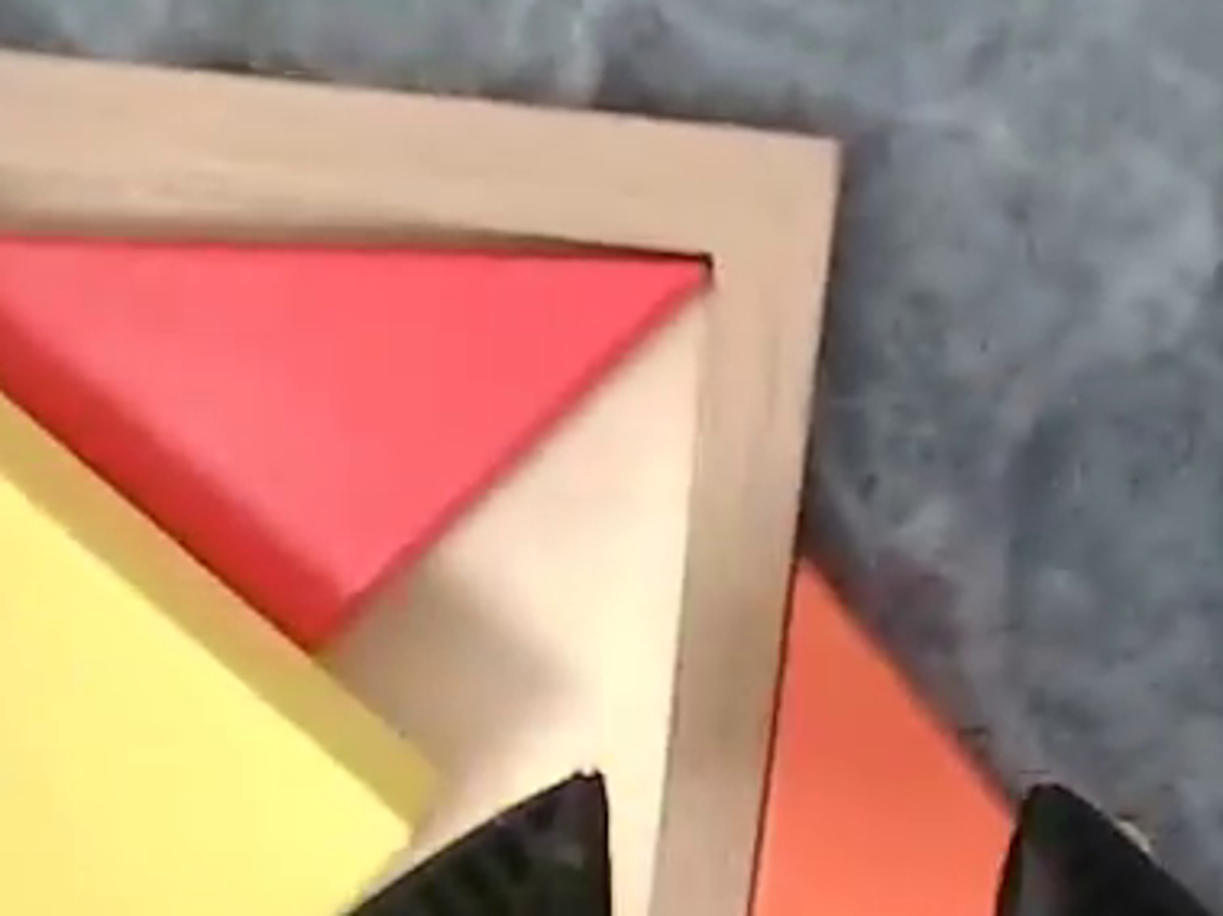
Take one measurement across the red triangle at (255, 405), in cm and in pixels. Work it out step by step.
Physical span ≈ 3.2 cm
Opposite edges: (249, 601), (260, 245)
Span in pixels = √((260 - 249)² + (601 - 245)²) = 356 px
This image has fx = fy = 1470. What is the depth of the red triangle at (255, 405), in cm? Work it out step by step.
Depth = focal length × physical span / span in pixels = 1470 × 3.2 / 356 = 13.2 cm
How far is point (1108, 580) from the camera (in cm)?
14.3
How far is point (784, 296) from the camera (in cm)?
12.7
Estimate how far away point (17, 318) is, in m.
0.131
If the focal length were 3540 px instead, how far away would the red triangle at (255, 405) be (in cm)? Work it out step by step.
Depth = focal length × physical span / span in pixels = 3540 × 3.2 / 356 = 31.8 cm
